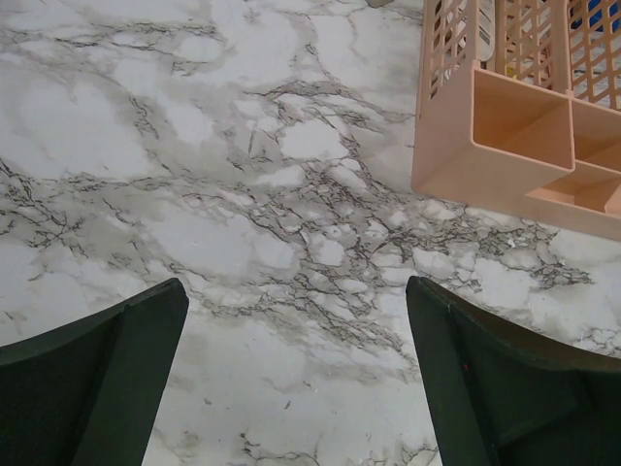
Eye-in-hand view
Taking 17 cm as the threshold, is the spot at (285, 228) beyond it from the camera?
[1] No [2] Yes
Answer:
[2] Yes
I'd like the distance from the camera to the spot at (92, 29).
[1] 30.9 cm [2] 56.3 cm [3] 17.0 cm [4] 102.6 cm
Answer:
[1] 30.9 cm
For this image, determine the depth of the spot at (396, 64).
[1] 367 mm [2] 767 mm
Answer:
[1] 367 mm
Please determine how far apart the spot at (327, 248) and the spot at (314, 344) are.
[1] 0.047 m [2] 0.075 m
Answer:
[2] 0.075 m
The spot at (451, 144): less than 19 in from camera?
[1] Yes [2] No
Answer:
[1] Yes
